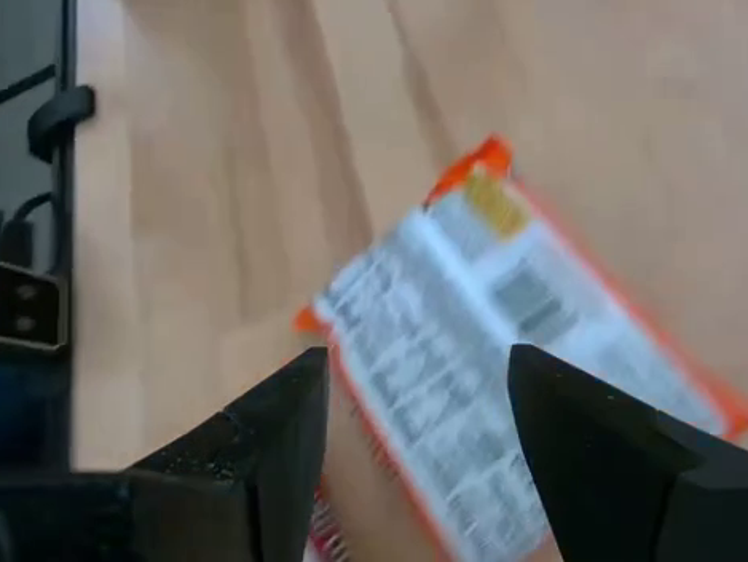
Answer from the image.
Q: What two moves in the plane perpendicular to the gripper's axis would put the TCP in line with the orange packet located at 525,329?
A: You'd move 4.4 cm to the right and 2.4 cm down.
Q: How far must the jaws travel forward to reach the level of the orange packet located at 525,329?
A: 6.4 cm forward.
